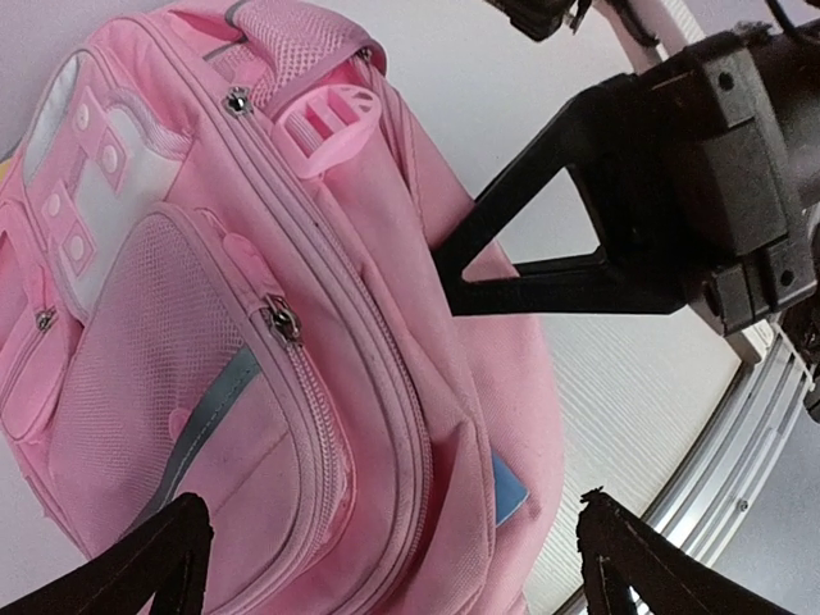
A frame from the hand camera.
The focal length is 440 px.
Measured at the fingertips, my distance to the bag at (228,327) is 84 mm.
